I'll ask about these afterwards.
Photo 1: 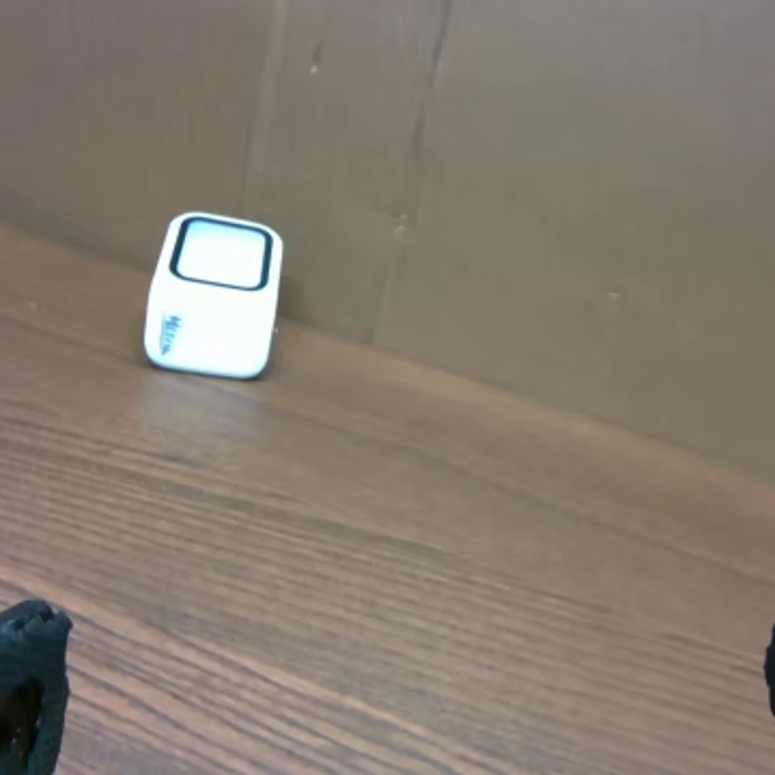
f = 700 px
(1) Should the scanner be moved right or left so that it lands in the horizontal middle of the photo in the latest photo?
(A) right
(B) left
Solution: A
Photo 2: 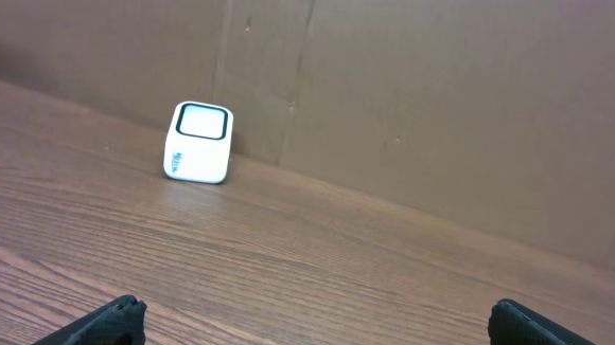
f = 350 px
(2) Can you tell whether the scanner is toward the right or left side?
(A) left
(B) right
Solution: A
